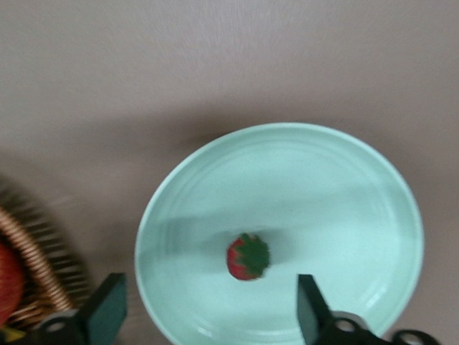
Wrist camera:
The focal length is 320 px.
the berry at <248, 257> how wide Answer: 3.3 cm
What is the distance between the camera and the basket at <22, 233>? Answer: 19.9 cm
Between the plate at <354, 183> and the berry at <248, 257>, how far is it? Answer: 9.0 cm
